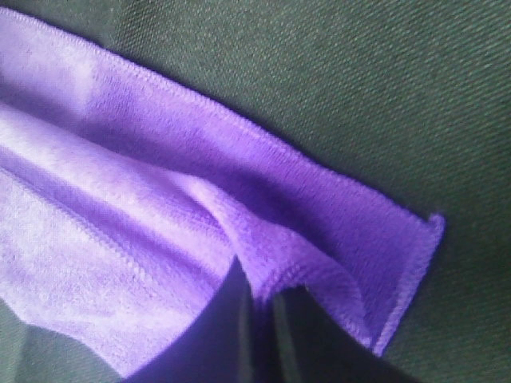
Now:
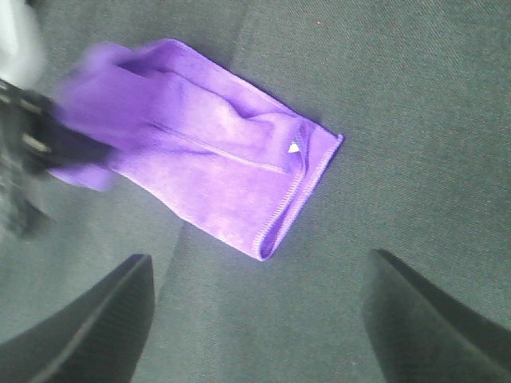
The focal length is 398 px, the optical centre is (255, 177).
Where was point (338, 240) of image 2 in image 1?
out of view
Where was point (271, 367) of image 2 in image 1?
out of view
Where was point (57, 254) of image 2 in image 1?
out of view
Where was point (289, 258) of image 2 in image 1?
out of view
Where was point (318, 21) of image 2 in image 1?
out of view
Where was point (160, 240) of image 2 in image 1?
out of view
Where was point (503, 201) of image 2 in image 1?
out of view
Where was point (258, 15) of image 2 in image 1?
out of view
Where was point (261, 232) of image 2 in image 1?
out of view
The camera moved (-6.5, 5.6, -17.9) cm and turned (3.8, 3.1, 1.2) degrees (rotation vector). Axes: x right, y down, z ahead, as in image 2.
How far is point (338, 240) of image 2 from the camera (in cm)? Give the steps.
In image 1: out of view, so can't triangulate
Estimated depth ≈ 32.7 cm
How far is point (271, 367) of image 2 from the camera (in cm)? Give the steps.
In image 1: out of view, so can't triangulate
Estimated depth ≈ 34.4 cm
